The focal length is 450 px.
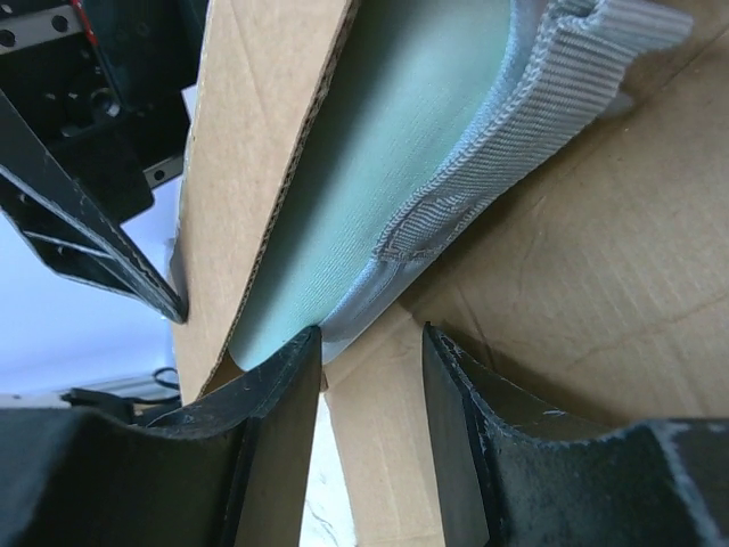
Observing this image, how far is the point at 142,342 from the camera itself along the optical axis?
76.9 centimetres

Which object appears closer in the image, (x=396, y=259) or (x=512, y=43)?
(x=512, y=43)

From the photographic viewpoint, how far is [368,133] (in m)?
0.09

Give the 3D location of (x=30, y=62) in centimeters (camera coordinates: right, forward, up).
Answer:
(-13.5, 17.4, 8.6)

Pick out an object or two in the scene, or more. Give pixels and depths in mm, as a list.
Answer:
- grey-green fabric (387, 137): 89 mm

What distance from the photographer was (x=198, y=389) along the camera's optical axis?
0.19 meters

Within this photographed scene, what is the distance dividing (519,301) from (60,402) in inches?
17.67

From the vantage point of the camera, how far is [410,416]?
0.572 feet

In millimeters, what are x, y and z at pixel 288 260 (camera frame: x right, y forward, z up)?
(-24, 129, 6)

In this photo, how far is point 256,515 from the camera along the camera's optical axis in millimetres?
73

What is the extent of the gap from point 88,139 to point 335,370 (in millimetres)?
156

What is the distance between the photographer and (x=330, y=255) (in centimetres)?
11.8

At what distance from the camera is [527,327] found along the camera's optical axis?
12.2 cm

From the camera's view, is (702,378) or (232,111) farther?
(232,111)

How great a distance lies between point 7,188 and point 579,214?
0.686 feet

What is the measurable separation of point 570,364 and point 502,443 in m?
0.06

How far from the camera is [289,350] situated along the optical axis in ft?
0.39

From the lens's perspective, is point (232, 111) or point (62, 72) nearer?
point (232, 111)
